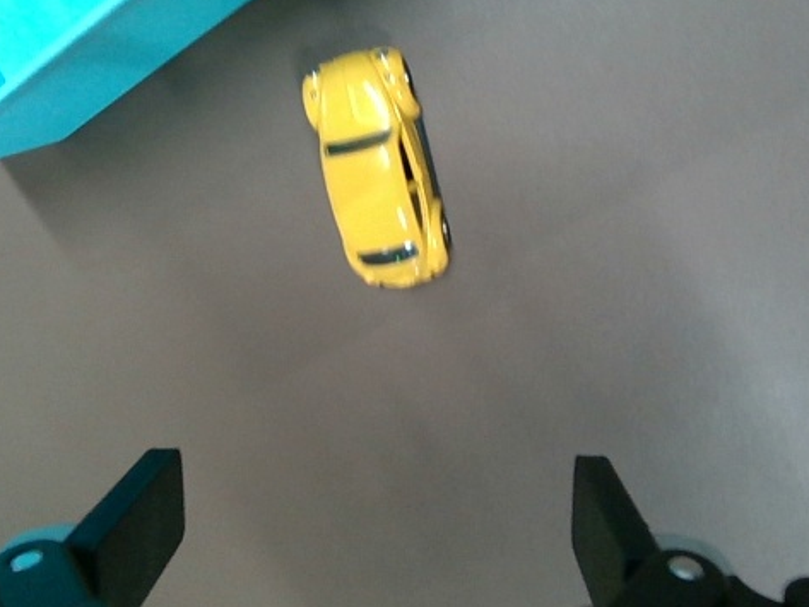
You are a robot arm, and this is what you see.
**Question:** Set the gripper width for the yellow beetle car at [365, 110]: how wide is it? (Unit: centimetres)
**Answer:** Somewhere near 5.0 centimetres.

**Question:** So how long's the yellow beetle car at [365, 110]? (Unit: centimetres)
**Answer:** 10.6 centimetres or so.

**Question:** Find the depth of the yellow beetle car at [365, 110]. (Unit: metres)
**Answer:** Somewhere near 0.278 metres.

